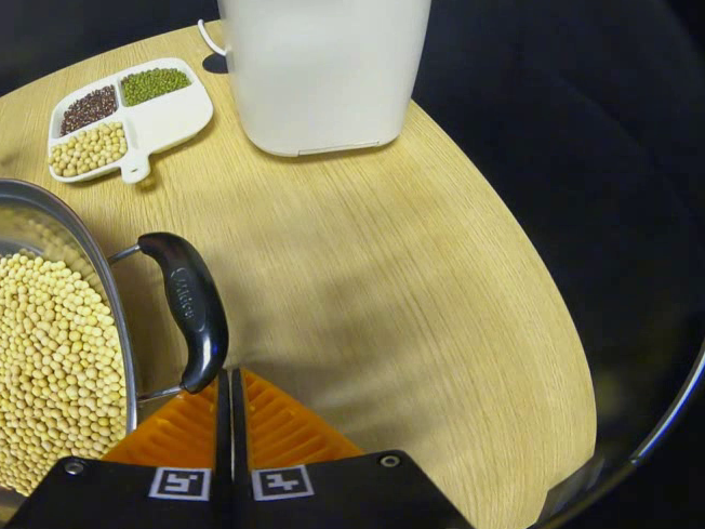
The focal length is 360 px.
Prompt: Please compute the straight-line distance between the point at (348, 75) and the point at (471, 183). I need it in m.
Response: 0.127

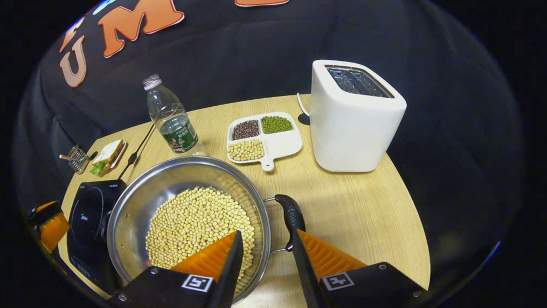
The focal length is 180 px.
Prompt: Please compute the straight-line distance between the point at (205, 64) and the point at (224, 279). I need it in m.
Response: 0.596

